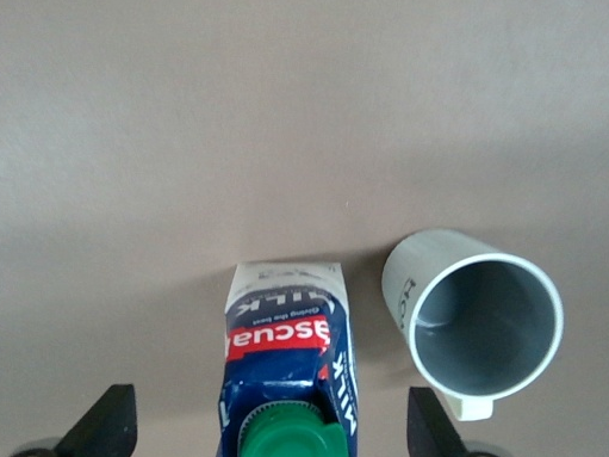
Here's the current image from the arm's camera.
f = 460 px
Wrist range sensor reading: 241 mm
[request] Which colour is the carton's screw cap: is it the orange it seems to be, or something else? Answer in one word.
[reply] Green
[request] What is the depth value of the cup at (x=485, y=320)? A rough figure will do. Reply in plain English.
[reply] Looks like 31 centimetres.
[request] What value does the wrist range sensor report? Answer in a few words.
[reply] 241 mm
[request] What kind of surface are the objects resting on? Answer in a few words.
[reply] A plain beige-grey surface
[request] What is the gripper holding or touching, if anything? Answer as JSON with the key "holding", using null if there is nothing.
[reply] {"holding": null}
